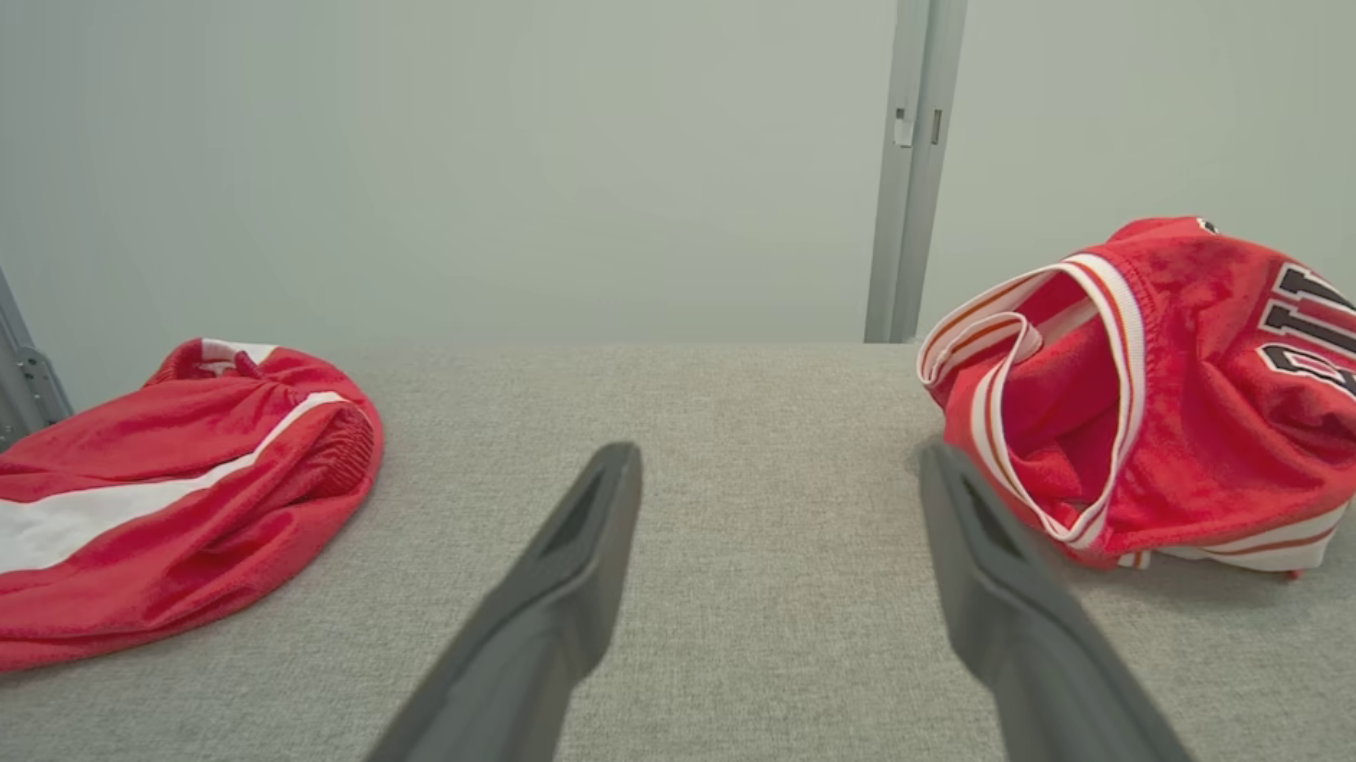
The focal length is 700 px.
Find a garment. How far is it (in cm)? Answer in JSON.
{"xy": [1171, 390], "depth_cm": 28.0}
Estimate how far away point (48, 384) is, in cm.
80.5
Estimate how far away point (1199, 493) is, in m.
0.271
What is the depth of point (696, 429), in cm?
38.6
